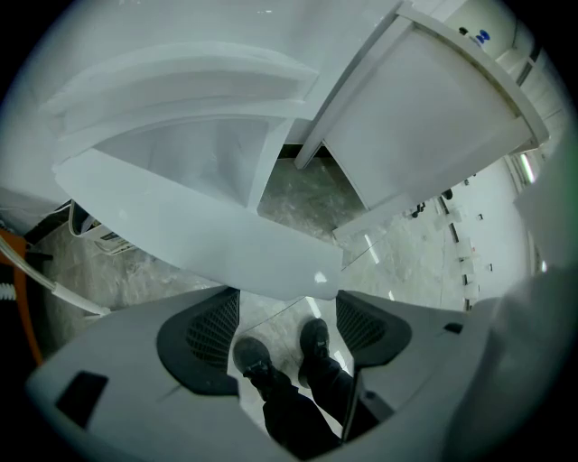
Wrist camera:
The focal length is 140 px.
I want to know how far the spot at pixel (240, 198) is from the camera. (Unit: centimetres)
40.4 centimetres.
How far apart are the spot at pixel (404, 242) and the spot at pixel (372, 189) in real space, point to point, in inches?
30.6 inches.
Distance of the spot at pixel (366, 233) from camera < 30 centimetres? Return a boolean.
False
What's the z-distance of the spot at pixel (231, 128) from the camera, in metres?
0.275 metres.
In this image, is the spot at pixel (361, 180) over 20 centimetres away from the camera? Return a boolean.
True
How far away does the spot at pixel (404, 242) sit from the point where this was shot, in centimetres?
86.1 centimetres.
